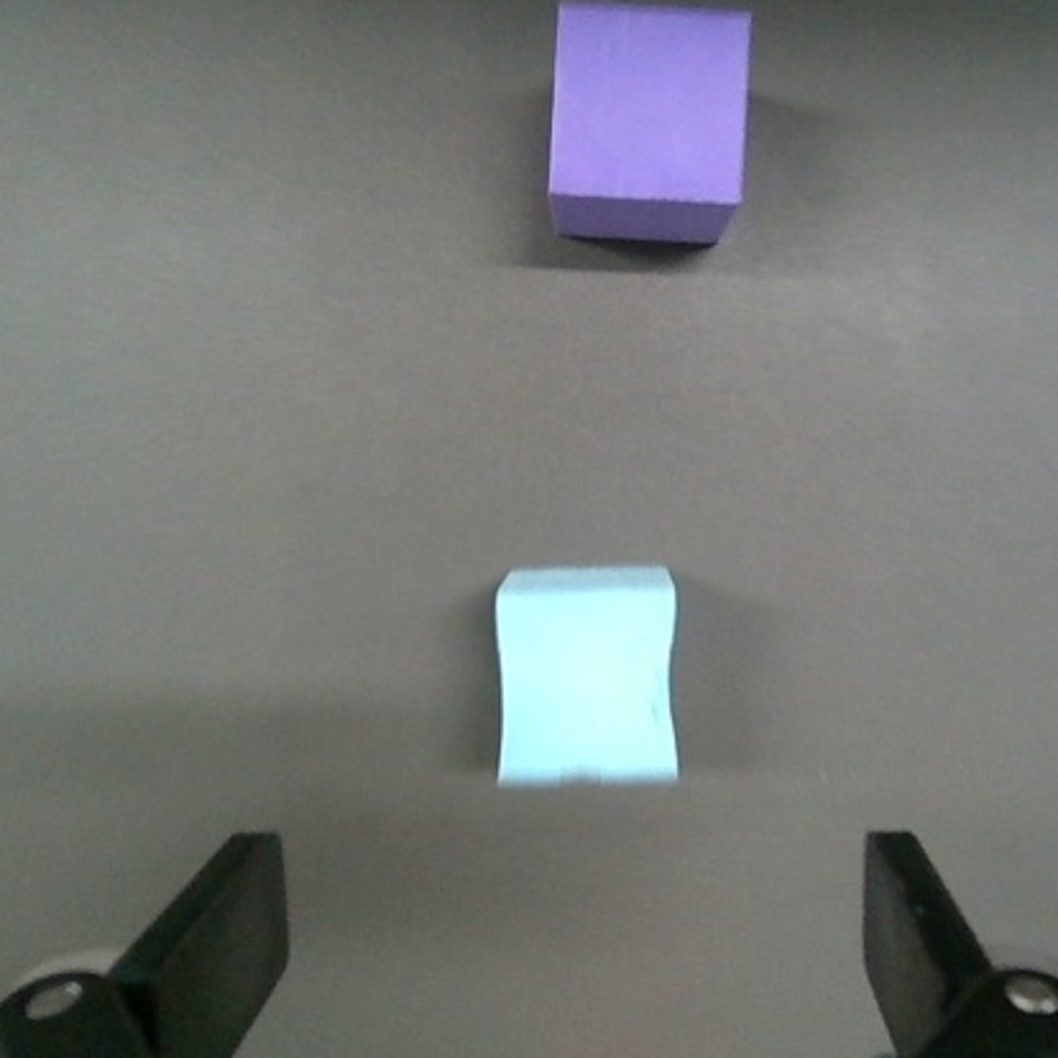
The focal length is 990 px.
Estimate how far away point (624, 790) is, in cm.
38.5
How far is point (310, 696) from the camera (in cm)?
38.1
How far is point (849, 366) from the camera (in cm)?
37.7
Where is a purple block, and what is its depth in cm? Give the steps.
Position in the image: (650, 103)
Edges: (552, 118), (744, 128)
Size in the image = √((744 − 552)² + (128 − 118)²) = 192 px
True size ≈ 6.1 cm
Depth = focal length × true size / size in the image = 990 × 6.1 / 192 = 31.5 cm
